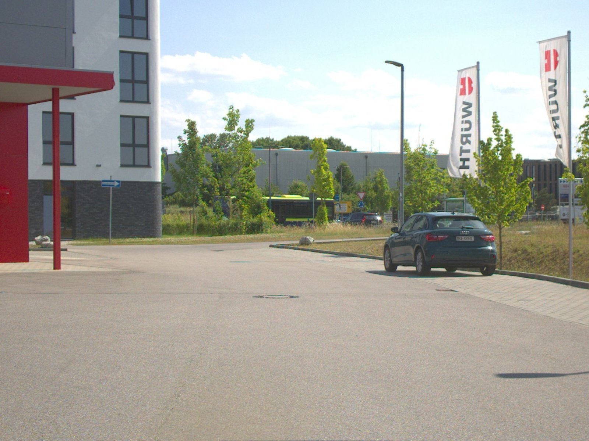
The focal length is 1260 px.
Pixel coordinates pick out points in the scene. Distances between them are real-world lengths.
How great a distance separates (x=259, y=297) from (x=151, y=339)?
6.17 metres

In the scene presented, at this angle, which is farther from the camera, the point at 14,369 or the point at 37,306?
the point at 37,306

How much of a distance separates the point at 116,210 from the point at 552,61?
95.1 ft

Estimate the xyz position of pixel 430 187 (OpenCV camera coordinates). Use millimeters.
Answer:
(4991, -1197, 46395)

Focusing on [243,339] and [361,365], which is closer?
[361,365]

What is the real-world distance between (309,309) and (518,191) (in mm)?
22747

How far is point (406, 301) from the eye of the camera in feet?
65.5

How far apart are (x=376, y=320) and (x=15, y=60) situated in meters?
14.0

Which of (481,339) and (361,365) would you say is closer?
(361,365)

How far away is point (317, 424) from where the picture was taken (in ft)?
28.7

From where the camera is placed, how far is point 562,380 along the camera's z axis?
1096 centimetres

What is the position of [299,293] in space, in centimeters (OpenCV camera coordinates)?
(8, 122, 2130)

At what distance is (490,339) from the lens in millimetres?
14217

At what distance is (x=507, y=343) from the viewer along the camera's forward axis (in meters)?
13.8

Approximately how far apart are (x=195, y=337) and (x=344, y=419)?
559 cm

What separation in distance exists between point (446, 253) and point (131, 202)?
37010 millimetres

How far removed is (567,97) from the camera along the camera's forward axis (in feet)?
125

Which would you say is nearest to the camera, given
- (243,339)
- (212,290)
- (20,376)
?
(20,376)

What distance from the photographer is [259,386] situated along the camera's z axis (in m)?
10.5

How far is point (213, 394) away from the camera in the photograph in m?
10.2

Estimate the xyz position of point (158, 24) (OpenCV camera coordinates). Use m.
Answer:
(-6.82, -9.80, 63.30)

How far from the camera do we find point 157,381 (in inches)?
429

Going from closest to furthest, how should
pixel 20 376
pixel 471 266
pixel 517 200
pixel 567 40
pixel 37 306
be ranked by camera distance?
1. pixel 20 376
2. pixel 37 306
3. pixel 471 266
4. pixel 567 40
5. pixel 517 200
